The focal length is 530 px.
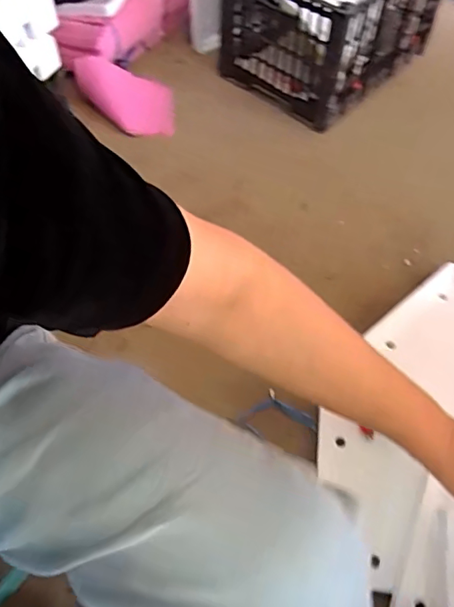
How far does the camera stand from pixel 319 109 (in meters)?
1.20

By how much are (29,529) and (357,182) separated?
0.96 metres

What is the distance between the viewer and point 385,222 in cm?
107.4

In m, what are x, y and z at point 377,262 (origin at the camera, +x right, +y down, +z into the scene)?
(0.297, -0.081, 1.033)

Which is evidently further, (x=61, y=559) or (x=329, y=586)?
(x=61, y=559)

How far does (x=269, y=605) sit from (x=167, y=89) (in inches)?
50.25

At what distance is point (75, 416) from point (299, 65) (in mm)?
1057

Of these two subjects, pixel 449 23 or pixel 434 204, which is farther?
pixel 449 23

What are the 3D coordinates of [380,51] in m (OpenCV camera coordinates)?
(0.353, -0.580, 1.186)

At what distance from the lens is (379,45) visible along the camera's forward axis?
1171 mm

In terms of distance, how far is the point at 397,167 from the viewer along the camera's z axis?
3.887 feet

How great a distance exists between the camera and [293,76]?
47.61 inches

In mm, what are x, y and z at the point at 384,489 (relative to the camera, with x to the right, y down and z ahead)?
(244, 286, 830)

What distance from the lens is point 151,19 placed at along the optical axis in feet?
4.46

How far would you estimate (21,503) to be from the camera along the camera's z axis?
0.39 m

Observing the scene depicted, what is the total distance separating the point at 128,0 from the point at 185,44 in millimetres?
176

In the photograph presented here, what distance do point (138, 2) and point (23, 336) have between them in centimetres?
118.9

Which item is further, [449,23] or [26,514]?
[449,23]

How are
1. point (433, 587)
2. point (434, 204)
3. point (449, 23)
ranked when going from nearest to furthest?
1. point (433, 587)
2. point (434, 204)
3. point (449, 23)

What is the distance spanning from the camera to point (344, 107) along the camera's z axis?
122.7 centimetres

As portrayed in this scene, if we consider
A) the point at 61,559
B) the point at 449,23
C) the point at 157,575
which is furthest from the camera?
the point at 449,23

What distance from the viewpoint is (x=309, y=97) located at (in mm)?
1228

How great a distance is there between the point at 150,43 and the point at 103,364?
120.4cm
